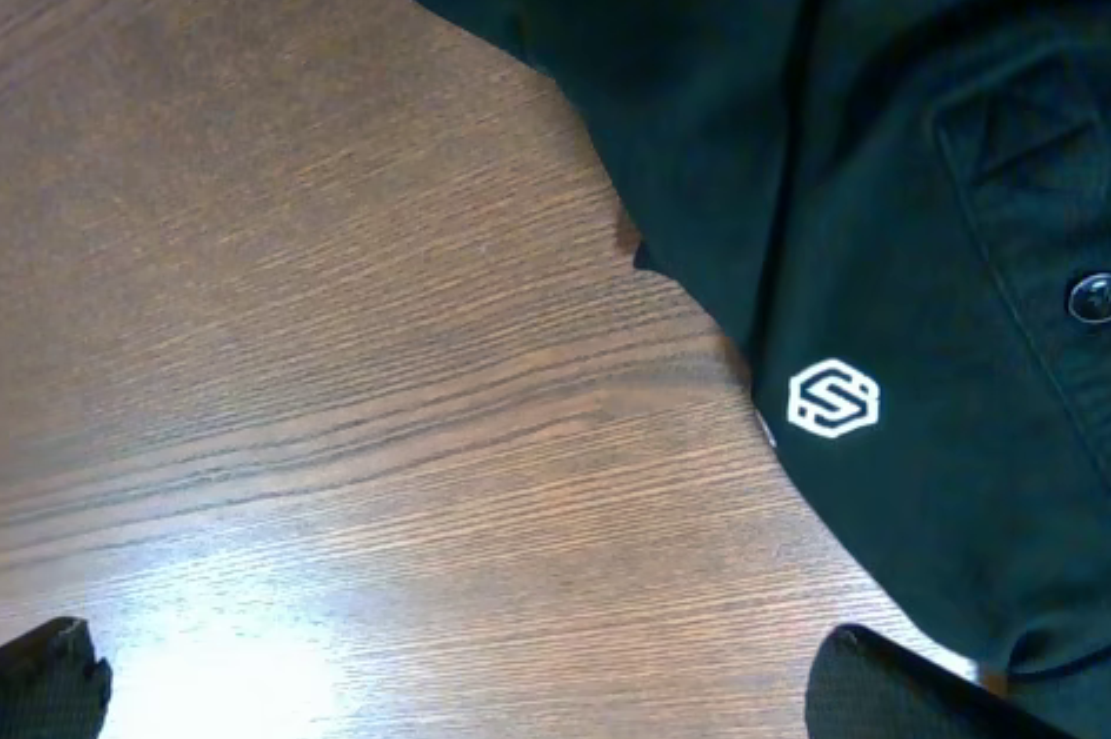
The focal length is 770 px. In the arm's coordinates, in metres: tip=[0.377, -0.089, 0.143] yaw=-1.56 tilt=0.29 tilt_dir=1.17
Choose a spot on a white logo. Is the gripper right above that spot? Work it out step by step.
White logo: at (834, 394)
Spot straight below the gripper: (589, 349)
Error right in the picture ≈ 0.066 m
Error up in the picture ≈ -0.001 m
Picture right, in the arm's axes = (cos(yaw), sin(yaw)) = (cos(-1.56), sin(-1.56)) = (0.011, -1.000)
Picture up, in the arm's axes = (-sin(yaw), cos(yaw)) = (1.000, 0.011)
Move = error right × picture right + error up × picture up = 0.066 × (0.011, -1.000) + (-0.001) × (1.000, 0.011) = (0.000, -0.066) m
Target = tip + move = (0.377, -0.089) + (0.000, -0.066) = (0.377, -0.155) m
Length of the move = √(0.000² + (-0.066)²) = 0.066 m
Lined up (within 0.02 m)? 0.066 ≥ 0.02, so no
